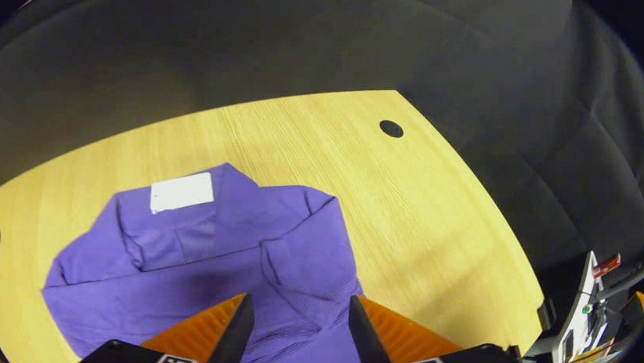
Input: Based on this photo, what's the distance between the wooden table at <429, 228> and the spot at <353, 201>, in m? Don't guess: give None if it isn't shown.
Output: 0.135 meters.
